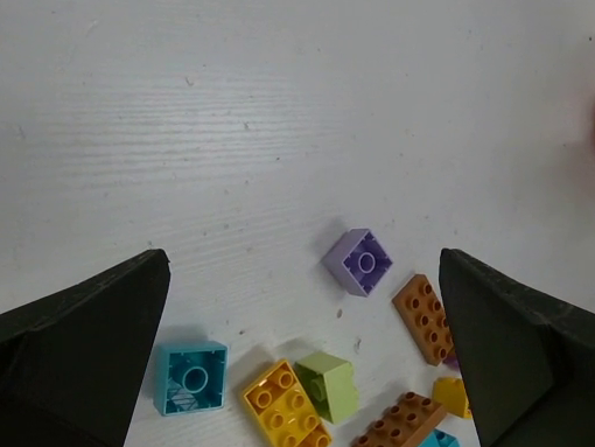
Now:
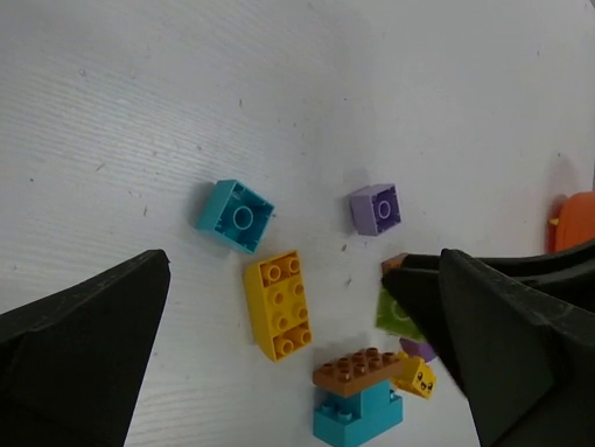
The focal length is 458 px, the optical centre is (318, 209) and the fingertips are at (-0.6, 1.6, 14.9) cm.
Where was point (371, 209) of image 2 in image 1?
[349, 273]
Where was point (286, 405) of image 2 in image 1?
out of view
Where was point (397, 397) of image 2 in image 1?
[450, 439]
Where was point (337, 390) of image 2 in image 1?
out of view
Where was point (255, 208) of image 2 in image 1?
[206, 360]
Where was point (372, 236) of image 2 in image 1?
[363, 296]
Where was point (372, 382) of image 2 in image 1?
[414, 445]
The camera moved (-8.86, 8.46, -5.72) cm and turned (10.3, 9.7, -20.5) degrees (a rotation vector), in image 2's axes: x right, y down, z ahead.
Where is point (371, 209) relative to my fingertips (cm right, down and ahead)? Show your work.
In image 1: (349, 273)
Lens distortion: small
Without the rotation = (349, 273) rotated by (-10.3, -9.7, 20.5) degrees = (231, 352)
Shift in y = 352 - 209 = 143 px
Pixels from centre = 352 - 209 = 143 px
Depth = (focal length · move down - pixels from centre · move ahead) / shift = (458 · 8.46 - 143 · (-5.72)) / 143 = (3874.68 - (-817.96)) / 143 = 4692.64 / 143 = 32.8 cm
Right of the camera = (x - centre x) · depth / focal length = (371 - 318) · 32.8 / 458 = 3.8 cm
Down from the camera = (y - centre y) · depth / focal length = (209 - 209) · 32.8 / 458 = 0.0 cm
Offset = (right, down, depth) - fingertips = (3.8, 0.0, 32.8) - (-0.6, 1.6, 14.9) = (4.4, -1.6, 17.9) cm
Between the fingers? no
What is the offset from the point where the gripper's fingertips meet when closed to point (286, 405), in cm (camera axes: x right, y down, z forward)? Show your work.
In image 1: out of view, so can't triangulate
Depth ≈ 30.6 cm
Right of the camera = (x - centre x) · depth / focal length = (286 - 318) · 30.6 / 458 = -2.1 cm
Down from the camera = (y - centre y) · depth / focal length = (405 - 209) · 30.6 / 458 = 13.1 cm
Offset = (right, down, depth) - fingertips = (-2.1, 13.1, 30.6) - (-0.6, 1.6, 14.9) = (-1.5, 11.5, 15.7) cm
Between the fingers? no
